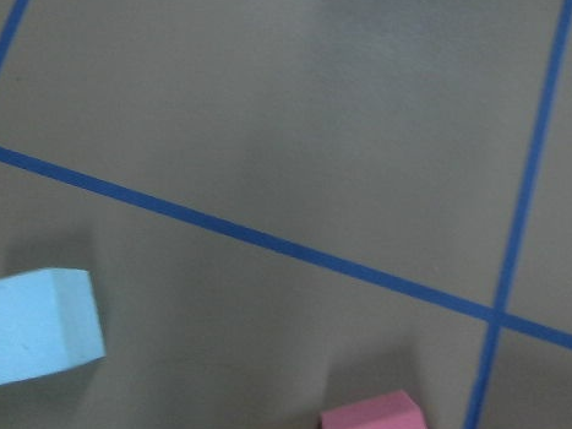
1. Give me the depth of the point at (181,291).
40.3 cm
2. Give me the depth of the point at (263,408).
39.4 cm
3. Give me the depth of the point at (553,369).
39.2 cm
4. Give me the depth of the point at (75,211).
41.1 cm
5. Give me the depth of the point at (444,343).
39.5 cm
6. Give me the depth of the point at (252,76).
41.8 cm
